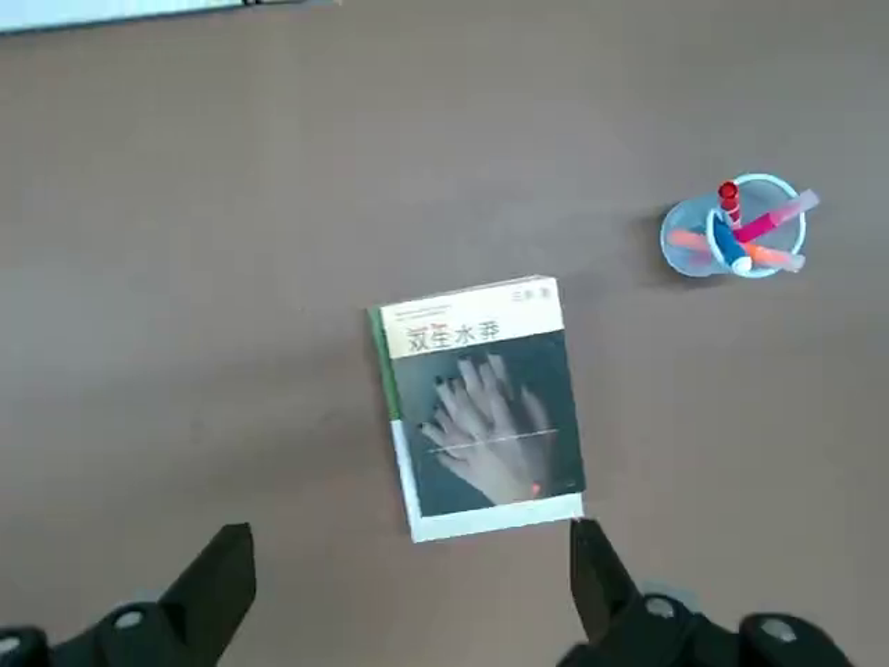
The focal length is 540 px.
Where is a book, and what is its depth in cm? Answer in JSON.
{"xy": [474, 360], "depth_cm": 51.0}
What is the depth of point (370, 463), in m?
0.567
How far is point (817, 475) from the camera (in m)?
0.587
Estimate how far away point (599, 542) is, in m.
0.124
